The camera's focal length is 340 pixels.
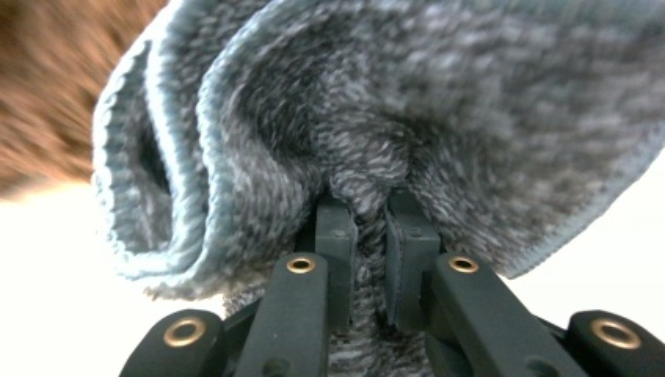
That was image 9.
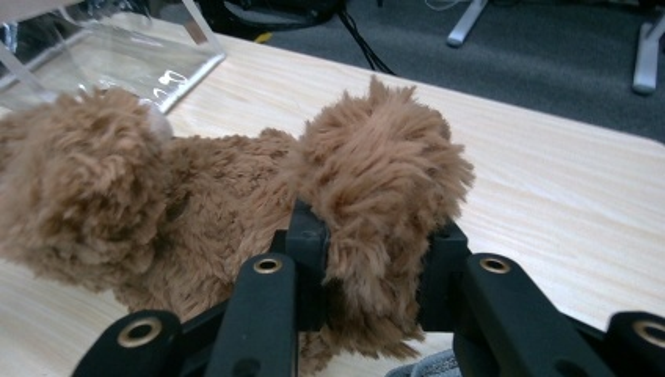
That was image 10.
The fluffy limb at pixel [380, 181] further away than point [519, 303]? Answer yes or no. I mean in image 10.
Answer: Yes
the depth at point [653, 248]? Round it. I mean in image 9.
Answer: 6in
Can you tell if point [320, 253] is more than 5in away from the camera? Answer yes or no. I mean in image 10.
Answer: No
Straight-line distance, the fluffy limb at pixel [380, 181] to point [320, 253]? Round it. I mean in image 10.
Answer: 1in
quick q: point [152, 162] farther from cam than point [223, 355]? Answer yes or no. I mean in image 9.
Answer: Yes
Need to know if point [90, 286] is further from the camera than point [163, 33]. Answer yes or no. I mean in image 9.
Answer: Yes
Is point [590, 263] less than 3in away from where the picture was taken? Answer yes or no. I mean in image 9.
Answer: No
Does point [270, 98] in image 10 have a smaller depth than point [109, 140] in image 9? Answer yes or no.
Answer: No
